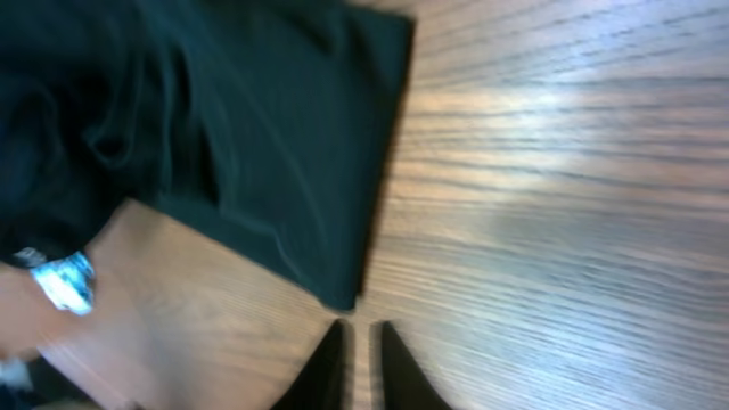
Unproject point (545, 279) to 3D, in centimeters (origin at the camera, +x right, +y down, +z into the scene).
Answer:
(8.1, 3.4, 16.3)

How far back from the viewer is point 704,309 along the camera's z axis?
134mm

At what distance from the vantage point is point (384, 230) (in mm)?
204

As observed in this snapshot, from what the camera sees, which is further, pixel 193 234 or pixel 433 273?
pixel 193 234

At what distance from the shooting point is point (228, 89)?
238 millimetres

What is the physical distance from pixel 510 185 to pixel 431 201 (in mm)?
39

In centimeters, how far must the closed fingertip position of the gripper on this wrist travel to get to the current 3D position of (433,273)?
10.6

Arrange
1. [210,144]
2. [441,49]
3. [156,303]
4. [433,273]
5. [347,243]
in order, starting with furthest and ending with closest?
[156,303], [210,144], [347,243], [433,273], [441,49]

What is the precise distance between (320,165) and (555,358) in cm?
15.1

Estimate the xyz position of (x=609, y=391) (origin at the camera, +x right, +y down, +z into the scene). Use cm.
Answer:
(10.8, 8.1, 15.8)

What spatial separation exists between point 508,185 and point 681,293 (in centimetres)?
7.3

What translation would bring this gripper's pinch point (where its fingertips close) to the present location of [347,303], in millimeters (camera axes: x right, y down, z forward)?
(-8, 27, 134)

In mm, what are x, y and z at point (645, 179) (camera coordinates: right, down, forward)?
(104, -9, 135)

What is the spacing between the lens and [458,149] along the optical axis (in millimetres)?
171

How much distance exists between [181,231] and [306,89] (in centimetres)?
19.7

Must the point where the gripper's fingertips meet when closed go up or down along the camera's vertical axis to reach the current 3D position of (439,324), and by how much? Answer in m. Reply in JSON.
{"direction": "down", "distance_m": 0.030}

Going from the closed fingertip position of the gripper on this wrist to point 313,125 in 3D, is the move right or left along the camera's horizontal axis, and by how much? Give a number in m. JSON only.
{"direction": "left", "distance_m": 0.026}

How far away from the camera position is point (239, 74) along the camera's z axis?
228 mm

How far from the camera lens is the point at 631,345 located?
150mm

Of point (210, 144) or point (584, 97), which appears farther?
point (210, 144)

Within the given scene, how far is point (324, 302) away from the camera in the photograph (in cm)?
24.2

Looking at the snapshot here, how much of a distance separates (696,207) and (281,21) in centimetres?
20.5

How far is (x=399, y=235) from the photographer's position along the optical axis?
20.0cm

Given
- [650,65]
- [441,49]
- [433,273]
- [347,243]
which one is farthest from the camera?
[347,243]

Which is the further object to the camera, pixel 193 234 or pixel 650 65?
pixel 193 234

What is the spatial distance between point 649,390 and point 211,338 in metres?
0.325

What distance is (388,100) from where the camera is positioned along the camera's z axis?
0.603ft
